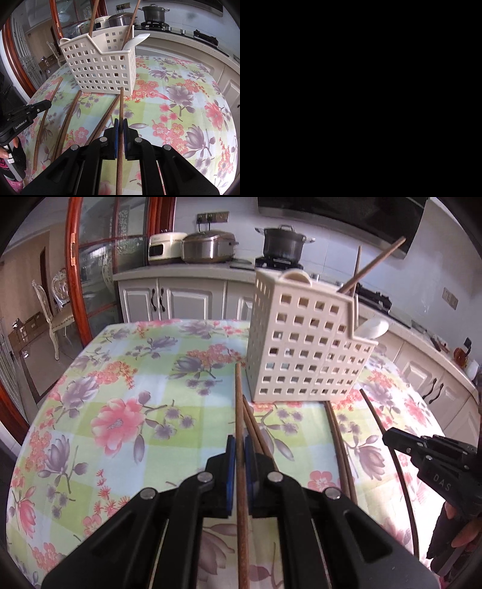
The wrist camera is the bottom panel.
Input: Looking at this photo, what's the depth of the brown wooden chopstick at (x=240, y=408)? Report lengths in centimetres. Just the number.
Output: 15.1
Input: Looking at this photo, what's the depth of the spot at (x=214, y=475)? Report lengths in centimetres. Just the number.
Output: 7.9
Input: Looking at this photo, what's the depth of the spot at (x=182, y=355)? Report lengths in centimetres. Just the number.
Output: 29.5
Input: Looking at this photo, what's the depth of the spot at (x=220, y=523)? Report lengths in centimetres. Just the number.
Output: 12.9
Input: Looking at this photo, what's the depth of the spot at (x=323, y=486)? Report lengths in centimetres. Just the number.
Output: 15.9
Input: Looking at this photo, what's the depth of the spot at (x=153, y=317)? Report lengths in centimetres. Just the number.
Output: 90.0
